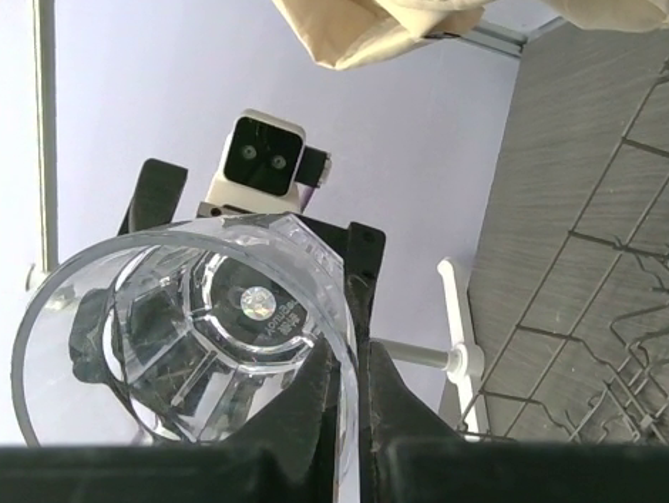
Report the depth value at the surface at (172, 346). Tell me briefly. The surface at (172, 346) is at a depth of 6.9 inches.
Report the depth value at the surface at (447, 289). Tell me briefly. The surface at (447, 289) is at a depth of 33.8 inches.
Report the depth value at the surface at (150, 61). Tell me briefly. The surface at (150, 61) is at a depth of 31.8 inches.
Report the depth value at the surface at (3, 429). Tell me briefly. The surface at (3, 429) is at a depth of 32.9 inches.
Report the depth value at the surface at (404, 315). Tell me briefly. The surface at (404, 315) is at a depth of 35.5 inches.
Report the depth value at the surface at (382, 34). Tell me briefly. The surface at (382, 34) is at a depth of 14.4 inches.
